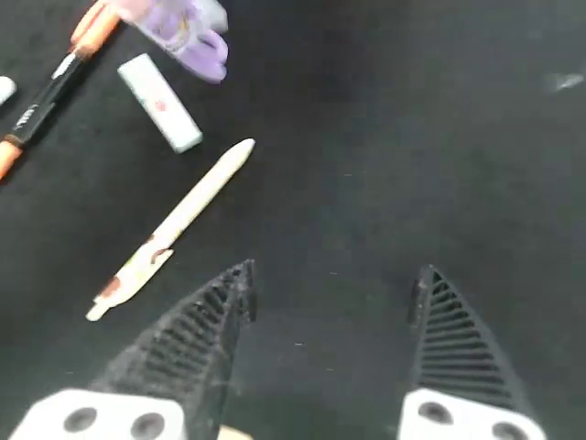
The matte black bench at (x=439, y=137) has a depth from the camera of 30.3 cm.
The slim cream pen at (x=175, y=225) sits 25.5 cm from the camera.
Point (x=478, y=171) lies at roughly 30.5 cm from the camera.
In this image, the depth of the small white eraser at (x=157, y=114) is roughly 25.6 cm.
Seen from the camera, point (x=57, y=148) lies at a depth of 25.2 cm.
